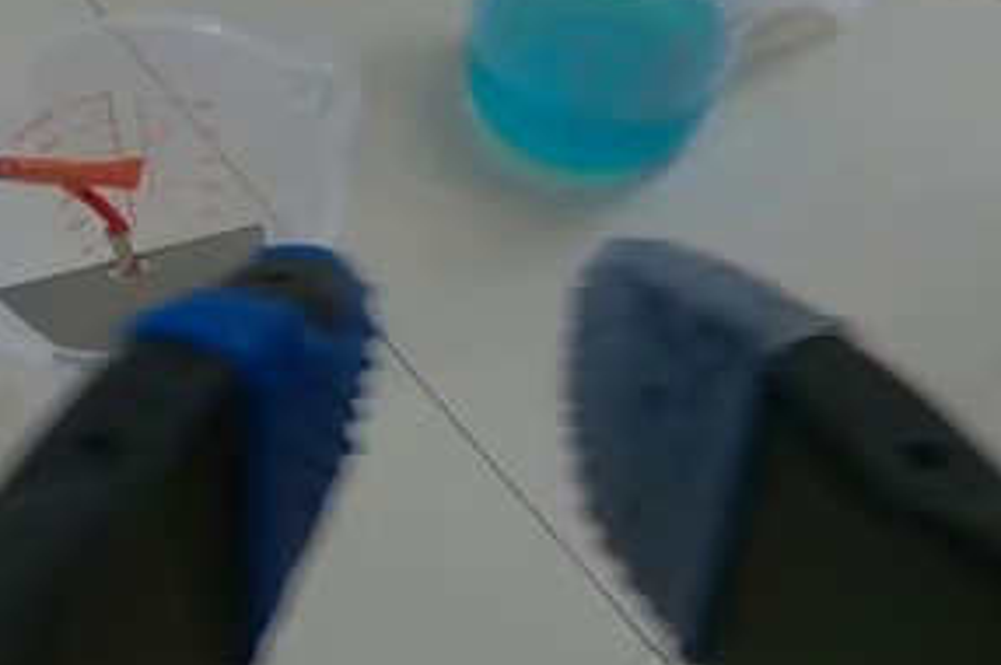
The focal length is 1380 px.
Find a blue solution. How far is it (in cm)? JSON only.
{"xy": [593, 75], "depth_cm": 37.9}
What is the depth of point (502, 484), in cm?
34.9
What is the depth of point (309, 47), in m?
0.440
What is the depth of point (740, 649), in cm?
12.0
